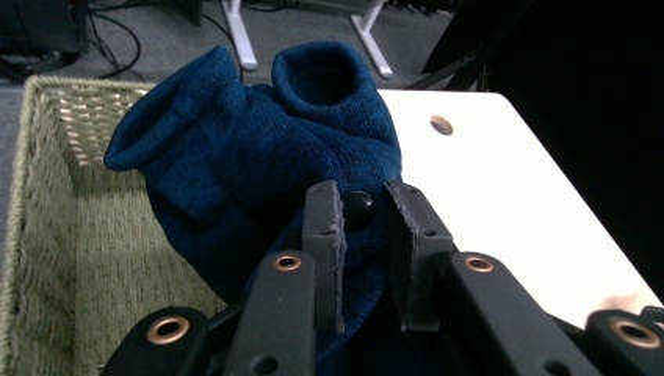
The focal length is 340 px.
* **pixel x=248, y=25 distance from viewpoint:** 65.2 in
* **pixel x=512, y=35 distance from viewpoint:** 58.9 in
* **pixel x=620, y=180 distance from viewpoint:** 41.8 in
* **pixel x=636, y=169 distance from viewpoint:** 40.3 in
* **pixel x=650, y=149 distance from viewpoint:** 39.0 in
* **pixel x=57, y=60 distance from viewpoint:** 45.8 in
